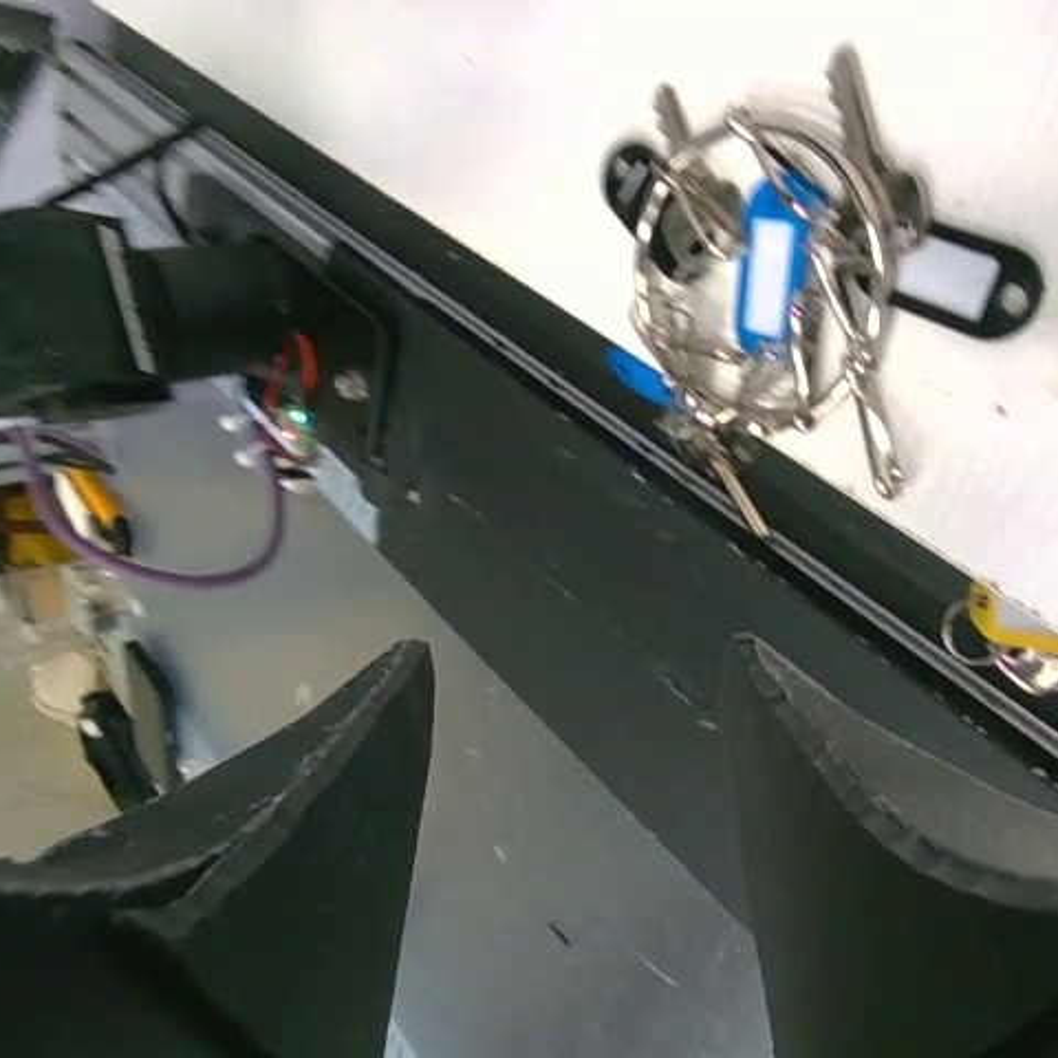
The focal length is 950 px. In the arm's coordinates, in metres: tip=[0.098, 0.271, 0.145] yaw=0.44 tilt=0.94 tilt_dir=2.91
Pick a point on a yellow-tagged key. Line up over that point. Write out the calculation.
Yellow-tagged key: at (1006, 622)
Where the gripper would land: (972, 481)
Error right in the picture: about 0.011 m
Error up in the picture: about -0.038 m
Picture right, in the arm's axes = (cos(yaw), sin(yaw)) = (cos(0.44), sin(0.44)) = (0.905, 0.426)
Picture up, in the arm's axes = (-sin(yaw), cos(yaw)) = (-0.426, 0.905)
Move = error right * picture right + error up * picture up = 0.011 * (0.905, 0.426) + (-0.038) * (-0.426, 0.905) = (0.026, -0.030) m
New position = tip + move = (0.098, 0.271) + (0.026, -0.030) = (0.124, 0.241) m
Length of the move = sqrt(0.026^2 + (-0.030)^2) = 0.040 m
Lined up before moving (within 0.02 m)? 0.040 >= 0.02, so no
